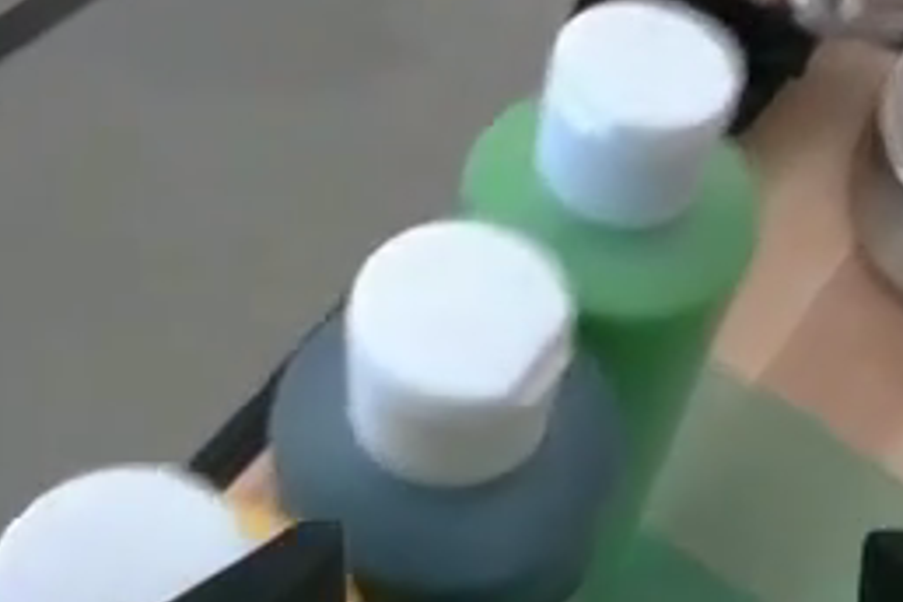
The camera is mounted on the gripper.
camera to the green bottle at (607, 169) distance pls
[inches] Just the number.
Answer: 6.4
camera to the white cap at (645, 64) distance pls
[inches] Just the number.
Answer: 6.4
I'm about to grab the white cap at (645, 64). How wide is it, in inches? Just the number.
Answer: 1.0
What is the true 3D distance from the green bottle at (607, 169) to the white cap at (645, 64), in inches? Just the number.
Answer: 0.6
